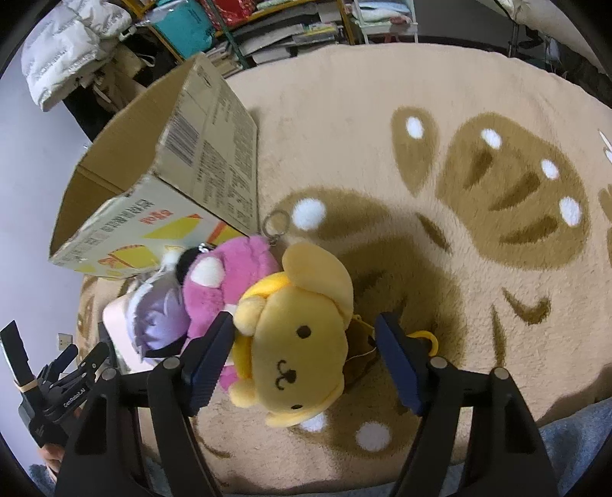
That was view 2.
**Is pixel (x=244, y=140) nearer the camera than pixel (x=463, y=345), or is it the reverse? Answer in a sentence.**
Pixel (x=463, y=345) is closer to the camera.

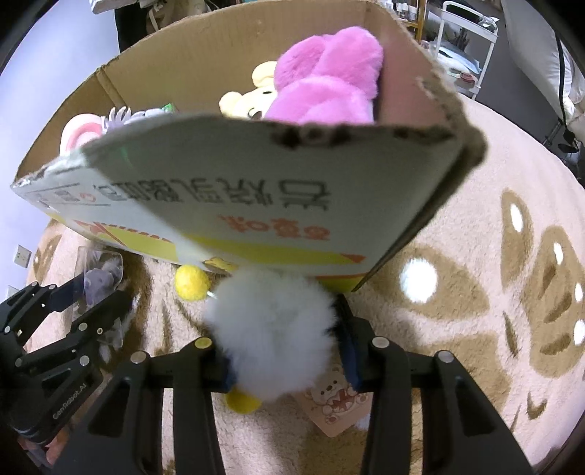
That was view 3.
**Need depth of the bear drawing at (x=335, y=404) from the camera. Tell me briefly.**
4 inches, roughly.

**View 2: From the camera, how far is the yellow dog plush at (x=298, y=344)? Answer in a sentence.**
That's 4 inches.

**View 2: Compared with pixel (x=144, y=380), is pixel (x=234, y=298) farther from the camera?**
yes

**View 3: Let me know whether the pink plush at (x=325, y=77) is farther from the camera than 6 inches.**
no

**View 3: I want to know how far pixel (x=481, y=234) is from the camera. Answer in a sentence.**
Its depth is about 5 inches.

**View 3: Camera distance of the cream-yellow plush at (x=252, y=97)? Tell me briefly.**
Around 5 inches.

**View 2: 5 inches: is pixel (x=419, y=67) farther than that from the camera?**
yes

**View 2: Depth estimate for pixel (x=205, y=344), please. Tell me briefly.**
3 inches.

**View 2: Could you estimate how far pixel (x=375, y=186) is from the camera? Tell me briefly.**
Approximately 7 inches.

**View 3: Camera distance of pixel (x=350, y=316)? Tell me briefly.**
About 4 inches.

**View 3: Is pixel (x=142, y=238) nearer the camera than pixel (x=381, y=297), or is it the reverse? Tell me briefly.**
Should be pixel (x=142, y=238).

